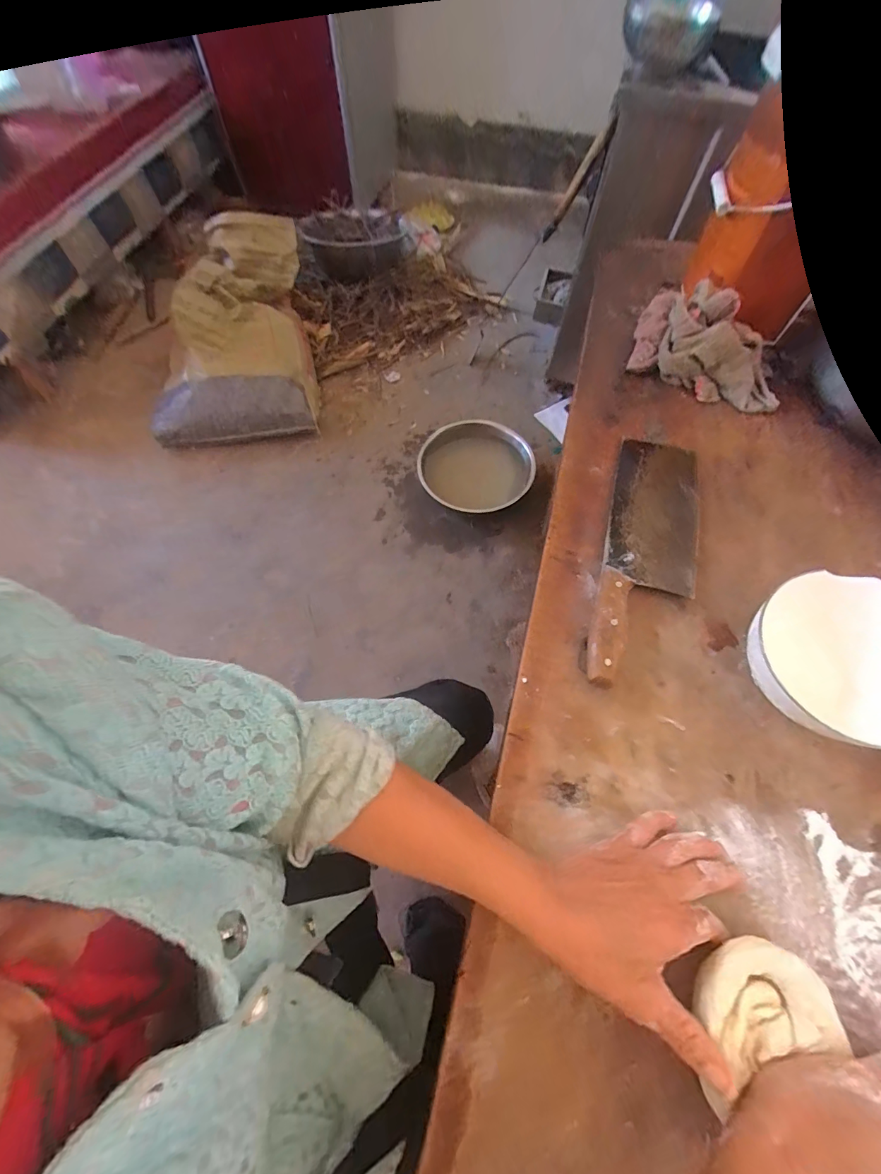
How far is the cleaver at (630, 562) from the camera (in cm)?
44.4
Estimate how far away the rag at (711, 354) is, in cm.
53.6
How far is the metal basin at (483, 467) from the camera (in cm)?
117.7
